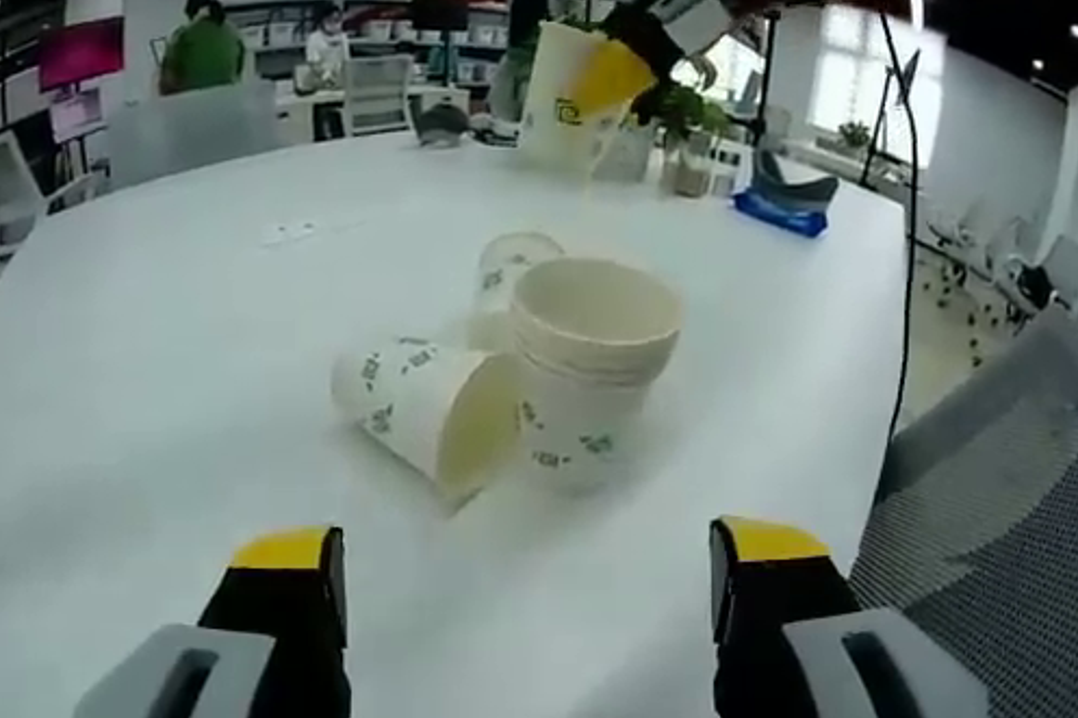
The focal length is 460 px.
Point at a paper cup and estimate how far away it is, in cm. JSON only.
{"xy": [437, 404], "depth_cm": 19.5}
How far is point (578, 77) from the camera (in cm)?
22.6
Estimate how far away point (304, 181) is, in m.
0.691
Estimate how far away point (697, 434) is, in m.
0.267
